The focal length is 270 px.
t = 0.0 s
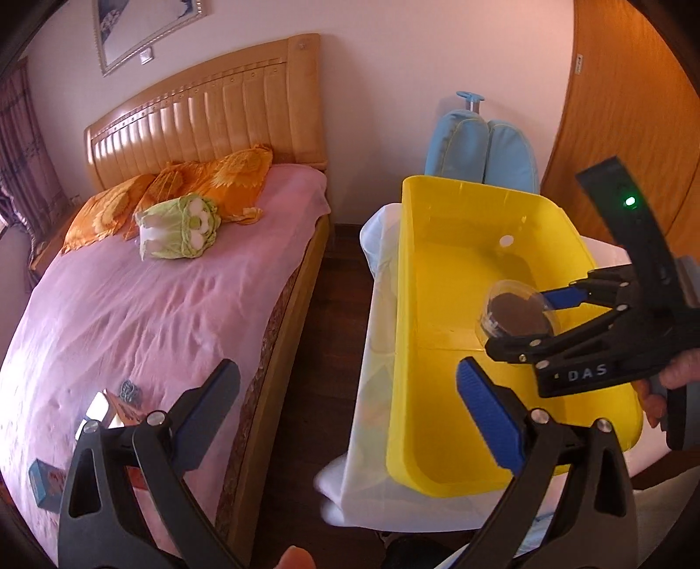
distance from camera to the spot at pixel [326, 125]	40.4 inches.
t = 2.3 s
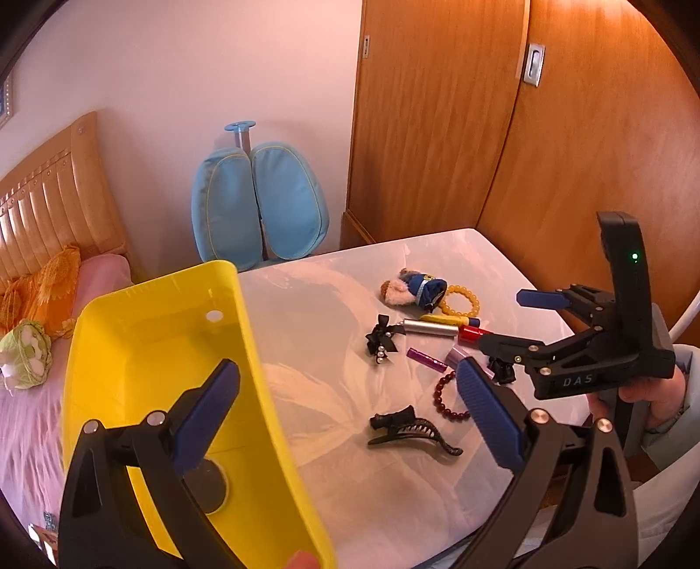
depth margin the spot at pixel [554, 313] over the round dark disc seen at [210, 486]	9.1 inches.
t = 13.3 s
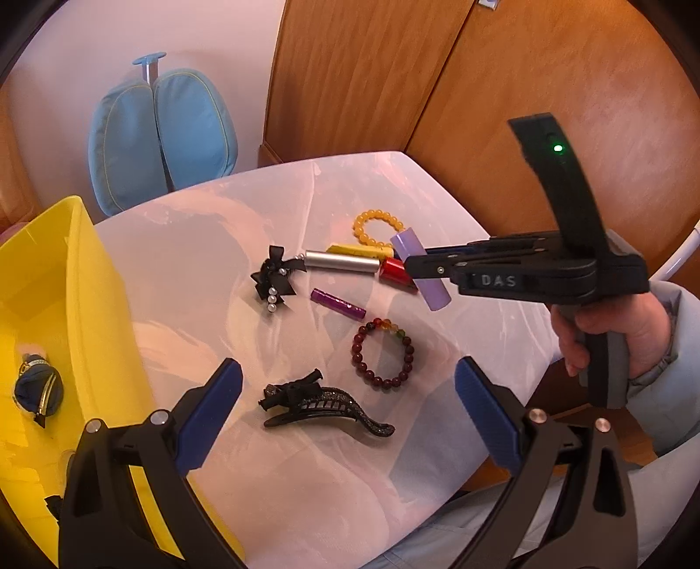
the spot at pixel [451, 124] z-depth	17.1 inches.
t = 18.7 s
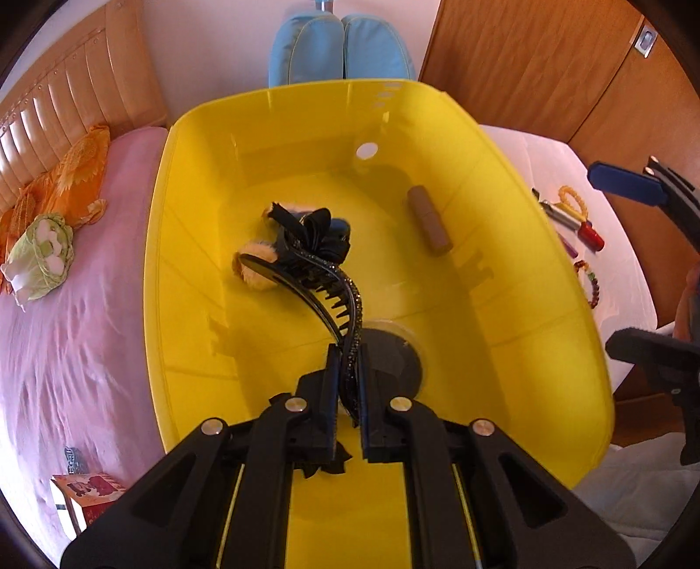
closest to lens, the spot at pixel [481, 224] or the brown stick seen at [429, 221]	The spot at pixel [481, 224].
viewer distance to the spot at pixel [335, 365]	4.0 inches.
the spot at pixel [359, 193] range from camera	10.7 inches.
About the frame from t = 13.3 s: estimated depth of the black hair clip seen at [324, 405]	7.8 inches.
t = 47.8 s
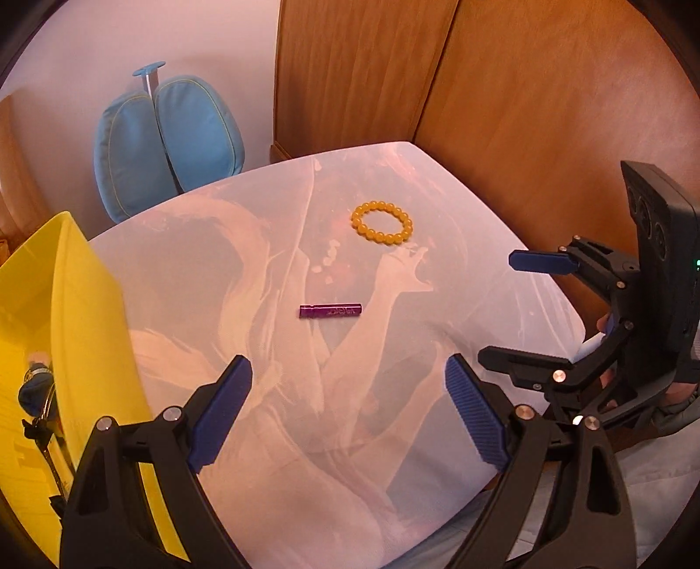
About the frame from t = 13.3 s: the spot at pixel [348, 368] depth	9.7 inches.
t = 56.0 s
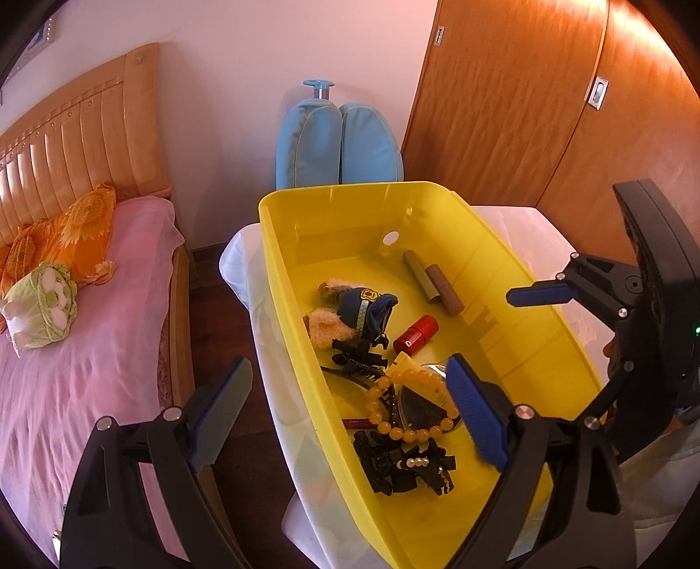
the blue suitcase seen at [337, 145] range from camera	28.8 inches.
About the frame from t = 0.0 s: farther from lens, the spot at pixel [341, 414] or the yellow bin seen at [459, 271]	The spot at pixel [341, 414].
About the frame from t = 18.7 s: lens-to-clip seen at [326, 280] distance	5.9 inches.
